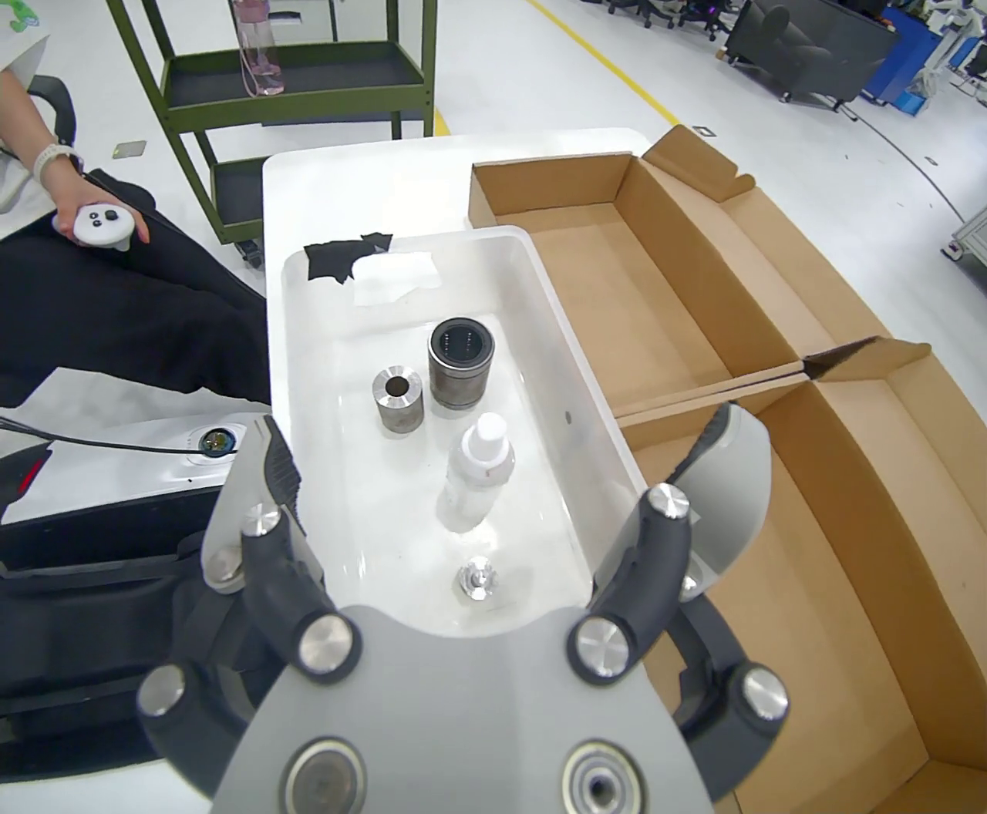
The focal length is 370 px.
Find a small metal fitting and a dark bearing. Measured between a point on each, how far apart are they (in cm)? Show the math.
Small metal fitting: at (475, 580), depth ≈ 26.8 cm
Dark bearing: at (459, 364), depth ≈ 27.1 cm
Offset in the image plane ≈ 15.9 cm
Depth offset = 27.1 - 26.8 = 0.3 cm
Straight-line distance = √(offset in the image plane² + depth offset²) = √(15.9² + 0.3²) = 15.9 cm
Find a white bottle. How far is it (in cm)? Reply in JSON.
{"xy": [479, 469], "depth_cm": 19.5}
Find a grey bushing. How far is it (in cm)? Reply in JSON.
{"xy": [397, 396], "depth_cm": 29.3}
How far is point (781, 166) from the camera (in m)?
1.85
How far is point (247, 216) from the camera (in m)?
1.07
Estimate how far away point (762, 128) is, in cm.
207.2
